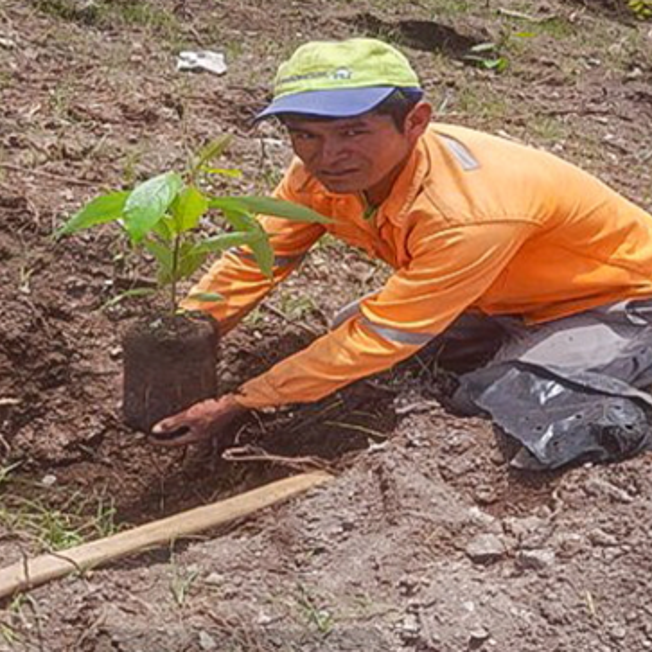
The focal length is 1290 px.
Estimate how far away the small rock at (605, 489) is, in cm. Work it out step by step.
Edges: (584, 482), (633, 498)
Real span ≈ 10.3 cm
Apparent span = √((633 - 584)² + (498 - 482)²) = 52 px
Depth = focal length × real span / apparent span = 1290 × 10.3 / 52 = 255.5 cm
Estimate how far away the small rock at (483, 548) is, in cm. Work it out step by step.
Edges: (464, 548), (507, 548)
Real span ≈ 8.2 cm
Apparent span = 507 - 464 = 43 px
Depth = focal length × real span / apparent span = 1290 × 8.2 / 43 = 246.0 cm
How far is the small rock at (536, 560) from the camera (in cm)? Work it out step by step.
Edges: (516, 560), (555, 558)
Real span ≈ 7.3 cm
Apparent span = √((555 - 516)² + (560 - 558)²) = 39 px
Depth = focal length × real span / apparent span = 1290 × 7.3 / 39 = 241.5 cm
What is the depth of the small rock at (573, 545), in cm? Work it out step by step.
Edges: (553, 545), (589, 545)
Real span ≈ 6.8 cm
Apparent span = 589 - 553 = 36 px
Depth = focal length × real span / apparent span = 1290 × 6.8 / 36 = 243.7 cm
